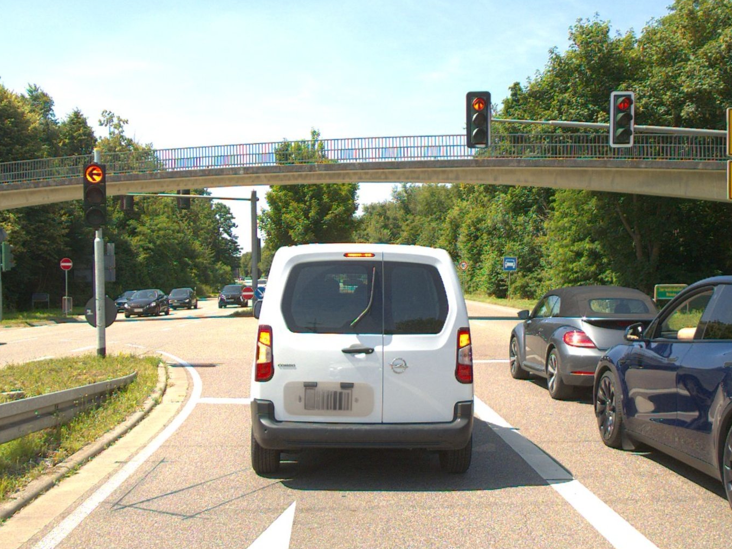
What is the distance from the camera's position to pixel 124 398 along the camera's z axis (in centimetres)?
1052

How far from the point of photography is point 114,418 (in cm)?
912

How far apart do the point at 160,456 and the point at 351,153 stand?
3013cm

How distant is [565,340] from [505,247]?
4736 centimetres

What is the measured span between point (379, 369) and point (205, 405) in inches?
191

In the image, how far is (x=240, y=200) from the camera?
138ft

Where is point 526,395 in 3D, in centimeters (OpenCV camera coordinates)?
(223, 160, 1215)

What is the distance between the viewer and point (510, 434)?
8922 mm

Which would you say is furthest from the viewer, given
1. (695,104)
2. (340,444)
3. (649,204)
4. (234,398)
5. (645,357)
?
(649,204)

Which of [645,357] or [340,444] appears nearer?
[340,444]

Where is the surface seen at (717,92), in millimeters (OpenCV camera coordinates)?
(16731, -8267, 41703)

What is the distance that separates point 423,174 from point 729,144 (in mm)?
16268

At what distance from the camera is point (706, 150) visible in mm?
36789

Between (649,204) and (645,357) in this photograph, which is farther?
(649,204)

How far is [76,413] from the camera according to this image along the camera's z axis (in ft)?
29.7

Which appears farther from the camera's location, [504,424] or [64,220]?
[64,220]

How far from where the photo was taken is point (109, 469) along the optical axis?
7.20 meters

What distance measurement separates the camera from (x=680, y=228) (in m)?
45.8

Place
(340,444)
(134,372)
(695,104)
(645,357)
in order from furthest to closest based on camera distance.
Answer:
(695,104) > (134,372) > (645,357) > (340,444)

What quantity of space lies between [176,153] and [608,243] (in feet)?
67.8

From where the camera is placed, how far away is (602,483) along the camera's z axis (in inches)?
268

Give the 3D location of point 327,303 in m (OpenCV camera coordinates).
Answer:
(-0.36, 0.26, 8.23)

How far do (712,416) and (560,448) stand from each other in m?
2.16
